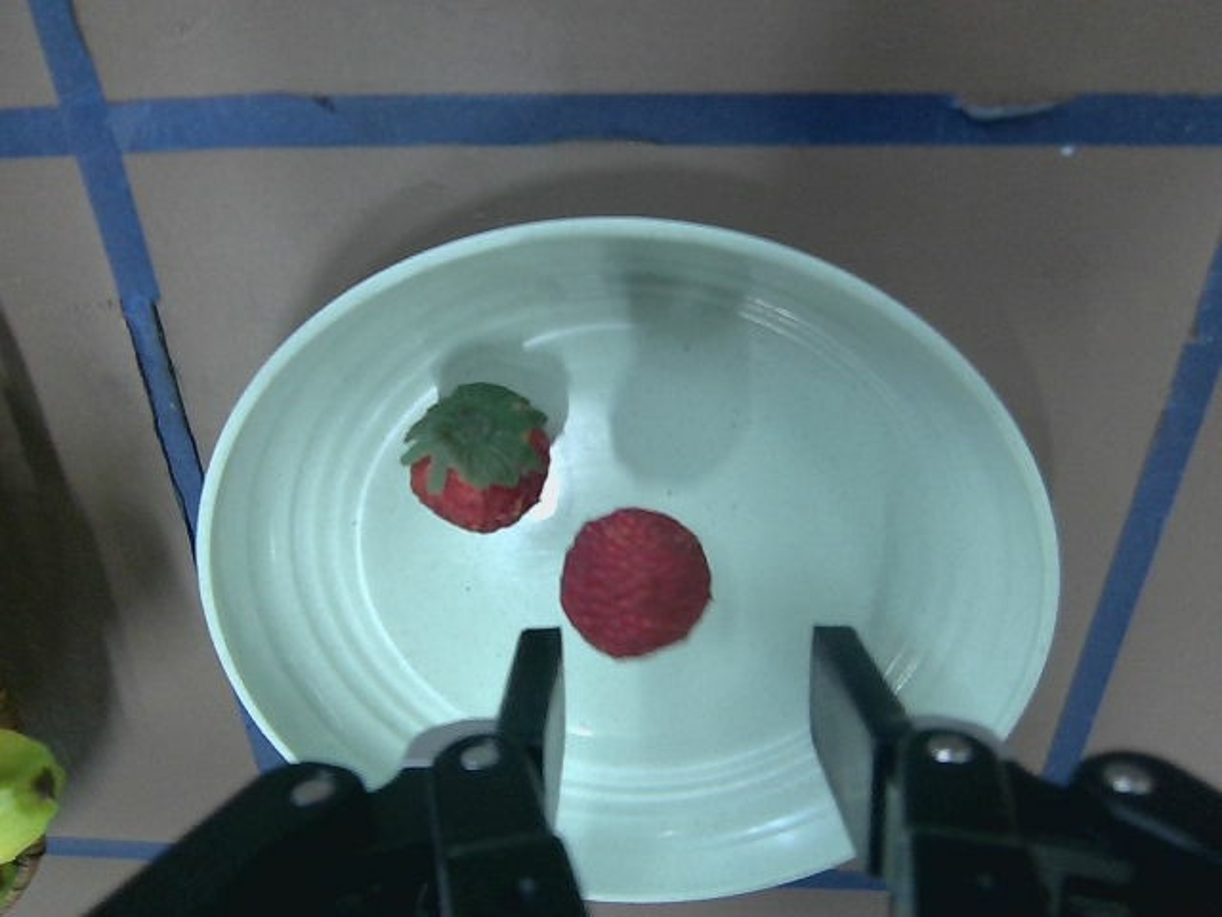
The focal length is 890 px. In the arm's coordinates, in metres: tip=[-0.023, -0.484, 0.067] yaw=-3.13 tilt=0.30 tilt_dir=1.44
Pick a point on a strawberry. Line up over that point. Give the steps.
Strawberry: pixel (634, 581)
Spot straight below the gripper: (690, 548)
Offset right in the picture ≈ -0.012 m
Offset up in the picture ≈ -0.003 m
Picture right, in the arm's axes = (cos(yaw), sin(yaw)) = (cos(-3.13), sin(-3.13)) = (-1.000, -0.012)
Picture up, in the arm's axes = (-sin(yaw), cos(yaw)) = (0.012, -1.000)
Move = offset right × picture right + offset up × picture up = -0.012 × (-1.000, -0.012) + (-0.003) × (0.012, -1.000) = (0.012, 0.003) m
Target = tip + move = (-0.023, -0.484) + (0.012, 0.003) = (-0.011, -0.481) m
Length of the move = √(0.012² + 0.003²) = 0.012 m
Already lined up (within 0.02 m)? 0.012 < 0.02, so yes
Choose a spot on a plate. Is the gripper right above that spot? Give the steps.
Plate: pixel (732, 386)
Spot straight below the gripper: (690, 548)
Offset right in the picture ≈ 0.009 m
Offset up in the picture ≈ 0.029 m
Picture right, in the arm's axes = (cos(yaw), sin(yaw)) = (cos(-3.13), sin(-3.13)) = (-1.000, -0.012)
Picture up, in the arm's axes = (-sin(yaw), cos(yaw)) = (0.012, -1.000)
Move = offset right × picture right + offset up × picture up = 0.009 × (-1.000, -0.012) + 0.029 × (0.012, -1.000) = (-0.009, -0.029) m
Target = tip + move = (-0.023, -0.484) + (-0.009, -0.029) = (-0.032, -0.513) m
Length of the move = √((-0.009)² + (-0.029)²) = 0.030 m
Lined up (within 0.02 m)? 0.030 ≥ 0.02, so no
